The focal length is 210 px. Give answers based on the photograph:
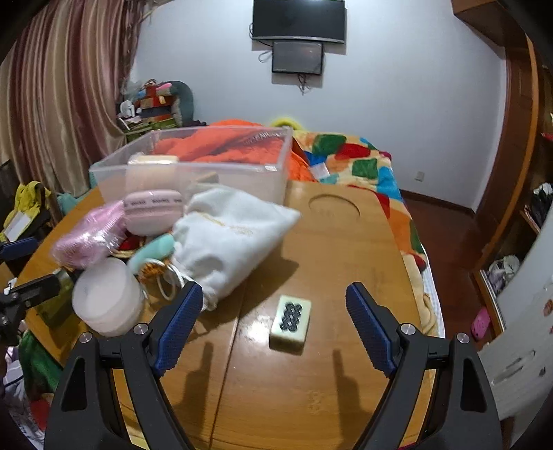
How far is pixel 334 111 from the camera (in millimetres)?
1511

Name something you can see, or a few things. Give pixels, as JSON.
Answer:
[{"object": "clear bin", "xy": [194, 166]}]

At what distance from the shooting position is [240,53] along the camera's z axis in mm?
1329

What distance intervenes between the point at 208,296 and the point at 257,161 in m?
0.251

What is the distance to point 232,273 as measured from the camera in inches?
5.42

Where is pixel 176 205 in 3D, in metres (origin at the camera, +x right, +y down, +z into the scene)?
(-0.086, -0.022, 0.177)

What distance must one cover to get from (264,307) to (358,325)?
87 millimetres

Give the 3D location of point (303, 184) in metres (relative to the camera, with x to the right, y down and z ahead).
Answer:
(0.048, -0.069, 0.318)

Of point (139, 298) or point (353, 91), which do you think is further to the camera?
point (353, 91)

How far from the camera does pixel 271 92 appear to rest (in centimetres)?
152.2

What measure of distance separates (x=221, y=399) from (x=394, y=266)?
0.200 metres

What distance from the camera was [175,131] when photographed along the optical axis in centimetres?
31.1

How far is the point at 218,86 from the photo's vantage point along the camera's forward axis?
1541 millimetres

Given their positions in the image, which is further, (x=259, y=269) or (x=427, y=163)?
(x=427, y=163)

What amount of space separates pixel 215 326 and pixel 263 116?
6.059ft

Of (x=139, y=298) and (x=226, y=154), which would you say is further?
(x=226, y=154)

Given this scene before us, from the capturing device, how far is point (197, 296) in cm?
10.3

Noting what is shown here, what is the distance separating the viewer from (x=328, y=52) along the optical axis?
1.205 metres
